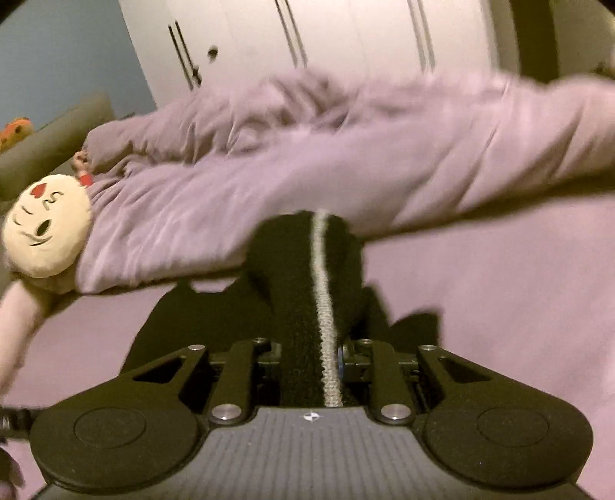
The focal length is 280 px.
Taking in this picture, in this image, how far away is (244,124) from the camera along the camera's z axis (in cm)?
59.7

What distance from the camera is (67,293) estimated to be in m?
0.552

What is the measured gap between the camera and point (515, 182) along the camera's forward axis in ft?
0.994

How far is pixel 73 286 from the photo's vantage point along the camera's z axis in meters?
0.512

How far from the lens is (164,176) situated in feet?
1.750

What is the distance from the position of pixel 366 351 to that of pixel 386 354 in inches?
0.51

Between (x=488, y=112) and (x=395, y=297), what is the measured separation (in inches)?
12.42

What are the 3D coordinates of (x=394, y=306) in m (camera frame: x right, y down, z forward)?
(0.088, 0.047, 0.287)

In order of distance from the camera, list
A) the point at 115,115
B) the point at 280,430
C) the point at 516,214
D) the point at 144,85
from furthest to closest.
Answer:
1. the point at 144,85
2. the point at 115,115
3. the point at 516,214
4. the point at 280,430

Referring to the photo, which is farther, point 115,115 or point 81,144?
point 115,115

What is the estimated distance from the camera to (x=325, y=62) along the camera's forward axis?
60.34 inches

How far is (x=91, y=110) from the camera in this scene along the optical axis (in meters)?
1.107

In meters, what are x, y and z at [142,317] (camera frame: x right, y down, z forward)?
(-0.270, 0.091, 0.400)

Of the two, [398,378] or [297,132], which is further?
[297,132]

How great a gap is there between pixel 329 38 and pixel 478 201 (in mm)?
1718

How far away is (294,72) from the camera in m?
0.639

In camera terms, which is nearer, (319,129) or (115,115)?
(319,129)

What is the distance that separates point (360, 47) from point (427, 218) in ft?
5.529

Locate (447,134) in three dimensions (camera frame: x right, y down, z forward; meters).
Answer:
(0.182, -0.169, 0.325)

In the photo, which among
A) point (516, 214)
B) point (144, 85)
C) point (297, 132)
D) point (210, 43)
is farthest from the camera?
point (144, 85)

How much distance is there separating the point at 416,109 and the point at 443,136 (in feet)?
0.934

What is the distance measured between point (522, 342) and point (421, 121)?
0.304 meters

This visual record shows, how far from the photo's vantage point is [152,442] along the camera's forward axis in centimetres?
4.2
